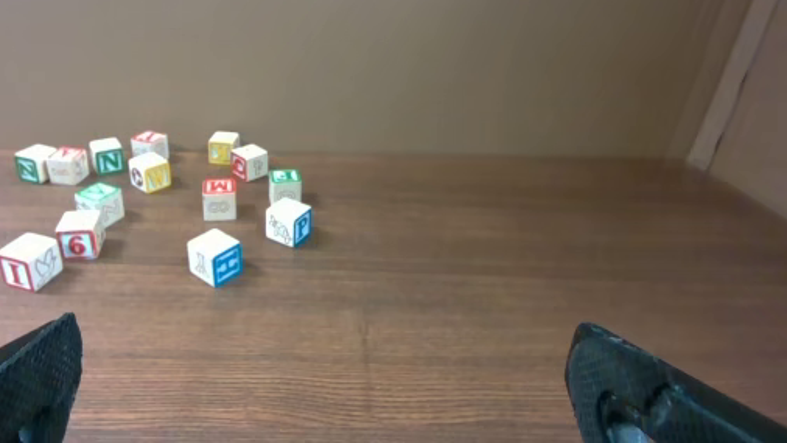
Is the end effector offset to the left relative to the red-edged block near (213, 185)? True or false?
false
gripper goes 70cm forward, fingertips past the red-edged block near (213, 185)? True or false?
true
is the white embossed wooden cube near (78, 227) on the left or right of the robot's hand in this shot?
left
Would moving the gripper ahead by 20cm carry its fingertips past the white embossed wooden cube near (78, 227)? True or false?
false
